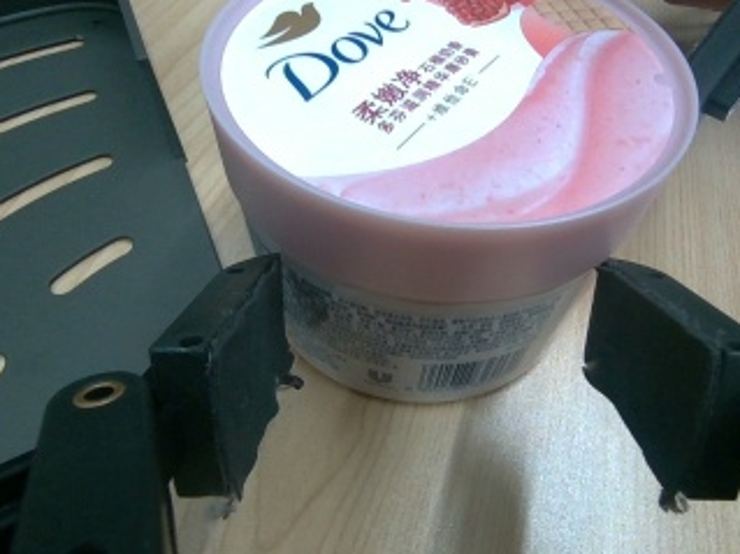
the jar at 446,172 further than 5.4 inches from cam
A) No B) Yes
A
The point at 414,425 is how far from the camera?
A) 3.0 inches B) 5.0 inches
B
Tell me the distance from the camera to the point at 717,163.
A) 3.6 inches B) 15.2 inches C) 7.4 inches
C
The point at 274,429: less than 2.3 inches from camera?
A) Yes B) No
B
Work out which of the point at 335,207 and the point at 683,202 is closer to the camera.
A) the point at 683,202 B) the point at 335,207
B
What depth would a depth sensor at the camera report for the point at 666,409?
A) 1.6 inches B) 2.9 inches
B
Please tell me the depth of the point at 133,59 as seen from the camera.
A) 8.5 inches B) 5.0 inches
A
